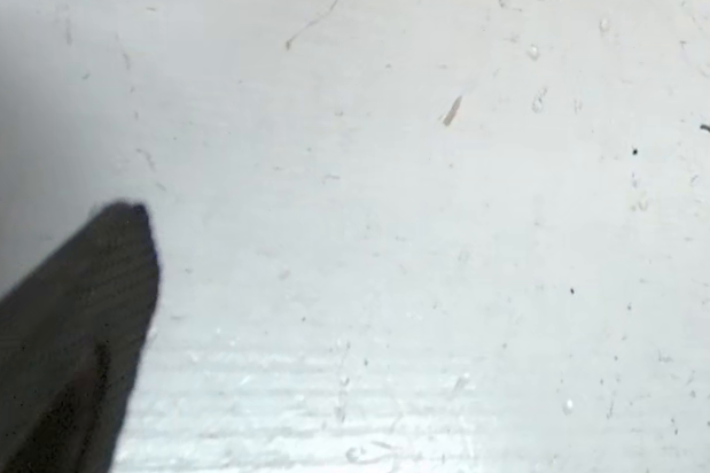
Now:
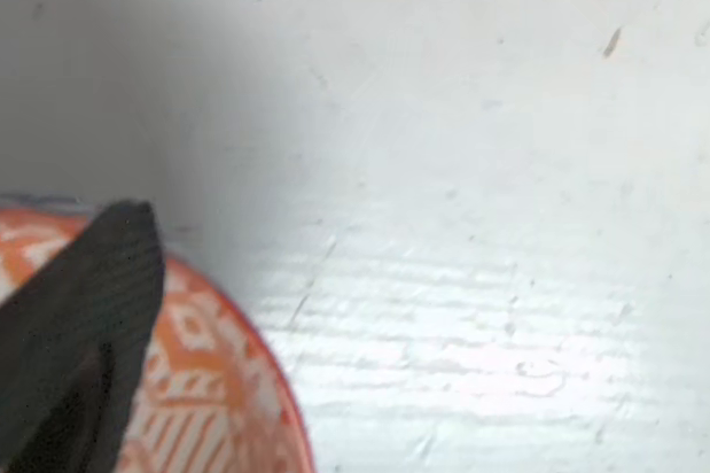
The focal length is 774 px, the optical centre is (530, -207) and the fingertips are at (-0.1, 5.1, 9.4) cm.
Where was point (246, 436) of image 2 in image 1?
out of view
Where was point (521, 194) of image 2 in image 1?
[356, 270]
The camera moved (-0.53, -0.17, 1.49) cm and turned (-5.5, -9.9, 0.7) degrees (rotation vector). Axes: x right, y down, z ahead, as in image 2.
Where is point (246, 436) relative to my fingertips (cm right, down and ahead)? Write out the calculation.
In image 1: out of view, so can't triangulate
Depth ≈ 13.2 cm
Right of the camera ≈ -4.9 cm
Down from the camera ≈ 10.3 cm
From the fingertips = (right, down, depth) − fingertips = (-4.9, 10.3, 13.2) − (-0.1, 5.1, 9.4) = (-4.8, 5.2, 3.8) cm
Is that point where the fingertips would close? no
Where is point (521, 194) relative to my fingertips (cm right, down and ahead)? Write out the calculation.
In image 1: (356, 270)
Lens distortion: small, but non-square pixels can throw off triangulation
Depth ≈ 20.3 cm
Right of the camera ≈ -0.2 cm
Down from the camera ≈ 9.8 cm
From the fingertips = (right, down, depth) − fingertips = (-0.2, 9.8, 20.3) − (-0.1, 5.1, 9.4) = (-0.1, 4.7, 10.9) cm
Is that point where the fingertips would close? no
